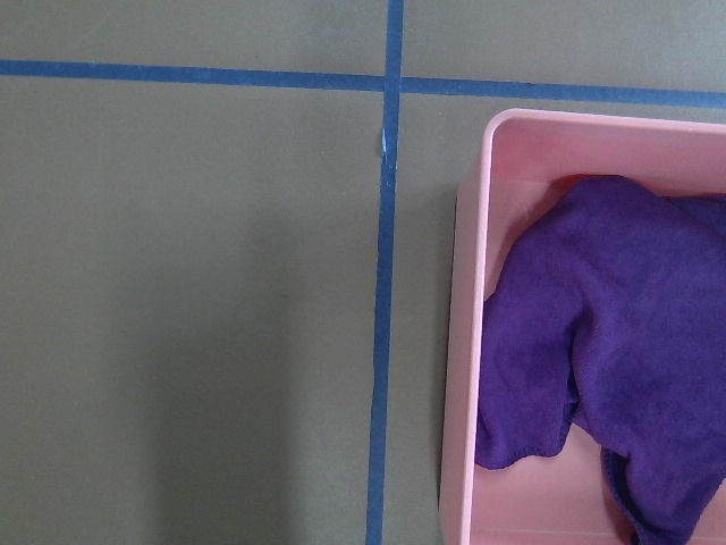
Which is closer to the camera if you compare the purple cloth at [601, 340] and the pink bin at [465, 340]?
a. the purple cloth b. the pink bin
b.

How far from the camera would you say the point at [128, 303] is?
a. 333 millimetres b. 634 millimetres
a.

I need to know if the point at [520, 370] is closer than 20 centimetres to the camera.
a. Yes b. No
b.

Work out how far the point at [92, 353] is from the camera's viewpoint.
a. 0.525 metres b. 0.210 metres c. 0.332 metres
c.

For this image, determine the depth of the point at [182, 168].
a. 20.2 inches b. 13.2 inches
b.

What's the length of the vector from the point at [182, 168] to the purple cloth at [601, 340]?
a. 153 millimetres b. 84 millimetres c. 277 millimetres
c.

